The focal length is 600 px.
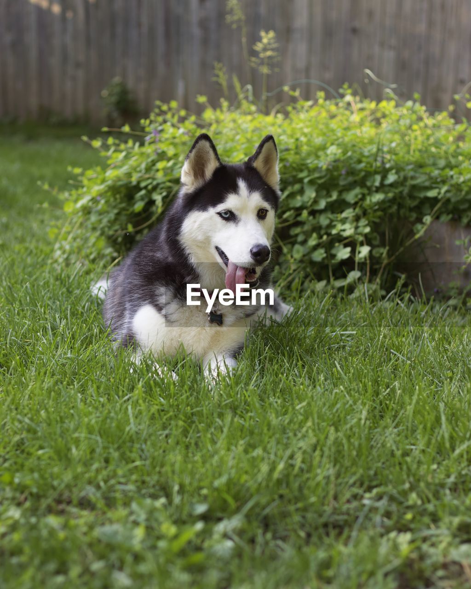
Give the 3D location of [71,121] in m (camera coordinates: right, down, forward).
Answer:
(-2.79, -2.94, 10.27)

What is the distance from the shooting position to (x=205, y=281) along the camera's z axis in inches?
104

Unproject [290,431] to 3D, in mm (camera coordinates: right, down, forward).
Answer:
(180, 446, 1962)

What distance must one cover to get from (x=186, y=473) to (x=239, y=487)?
0.54 feet

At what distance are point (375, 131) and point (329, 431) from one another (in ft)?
8.43

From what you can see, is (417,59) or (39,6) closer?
(417,59)

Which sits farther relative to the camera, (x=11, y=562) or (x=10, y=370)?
(x=10, y=370)

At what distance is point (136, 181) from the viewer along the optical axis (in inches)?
150

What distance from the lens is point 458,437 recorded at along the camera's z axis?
1.95m

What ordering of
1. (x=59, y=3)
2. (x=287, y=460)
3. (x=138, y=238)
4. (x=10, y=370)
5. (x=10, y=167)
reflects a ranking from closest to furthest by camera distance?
(x=287, y=460), (x=10, y=370), (x=138, y=238), (x=10, y=167), (x=59, y=3)

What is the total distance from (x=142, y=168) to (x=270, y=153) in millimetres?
1271

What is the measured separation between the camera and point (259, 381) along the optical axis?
92.7 inches

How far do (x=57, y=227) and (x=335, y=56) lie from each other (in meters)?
5.12

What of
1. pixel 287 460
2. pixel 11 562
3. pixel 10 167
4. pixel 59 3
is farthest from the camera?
pixel 59 3

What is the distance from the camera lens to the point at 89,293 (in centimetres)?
328

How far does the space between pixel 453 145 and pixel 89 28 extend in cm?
800

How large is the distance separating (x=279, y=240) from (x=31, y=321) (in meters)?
1.57

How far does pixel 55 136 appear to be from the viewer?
9.91 metres

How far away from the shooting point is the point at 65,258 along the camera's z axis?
395 centimetres

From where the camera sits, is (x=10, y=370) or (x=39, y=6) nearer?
(x=10, y=370)

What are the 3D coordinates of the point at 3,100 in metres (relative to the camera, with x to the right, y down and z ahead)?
(-4.04, -3.39, 10.55)

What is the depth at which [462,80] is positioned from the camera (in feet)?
25.8

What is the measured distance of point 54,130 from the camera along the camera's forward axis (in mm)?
10062
